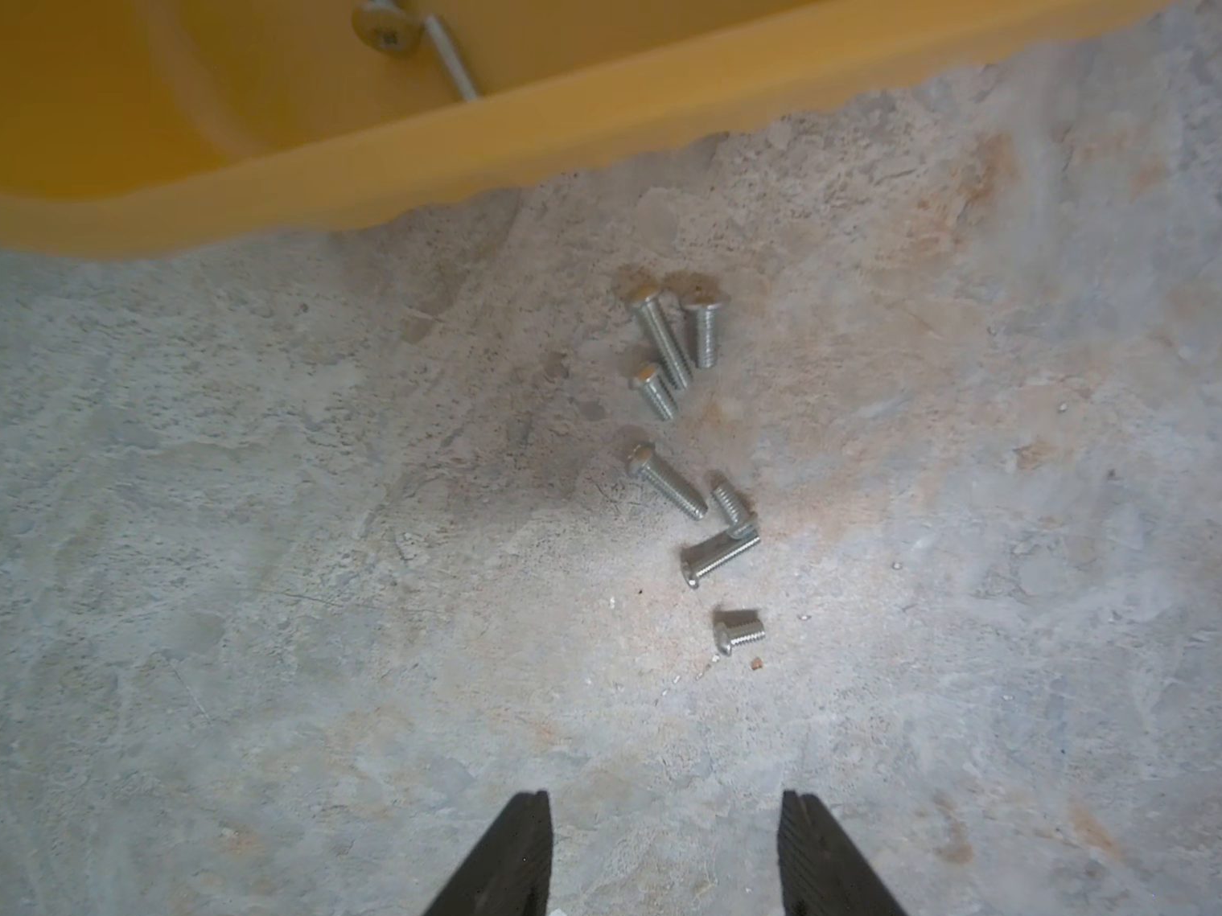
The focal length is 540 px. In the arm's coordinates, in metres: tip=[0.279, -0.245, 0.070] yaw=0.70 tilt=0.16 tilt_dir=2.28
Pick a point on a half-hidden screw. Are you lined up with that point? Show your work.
Half-hidden screw: at (649, 384)
Going straight down, the gripper lands at: (674, 629)
Error right in the image ≈ -0.005 m
Error up in the image ≈ 0.063 m
Image right, in the arm's axes = (cos(yaw), sin(yaw)) = (cos(0.70), sin(0.70)) = (0.765, 0.644)
Image up, in the arm's axes = (-sin(yaw), cos(yaw)) = (-0.644, 0.765)
Move = error right × image right + error up × image up = -0.005 × (0.765, 0.644) + 0.063 × (-0.644, 0.765) = (-0.044, 0.045) m
Goal = tip + move = (0.279, -0.245) + (-0.044, 0.045) = (0.235, -0.200) m
Distance to move = √((-0.044)² + 0.045²) = 0.063 m
Lined up (within 0.02 m)? 0.063 ≥ 0.02, so no
